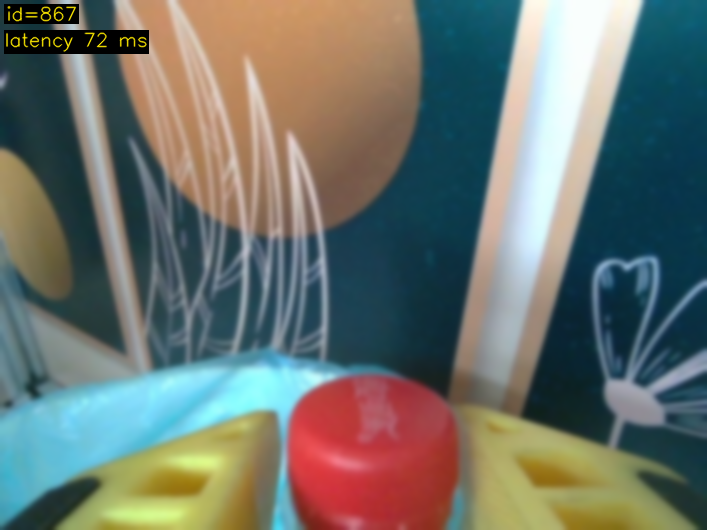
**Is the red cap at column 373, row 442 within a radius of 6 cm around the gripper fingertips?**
yep

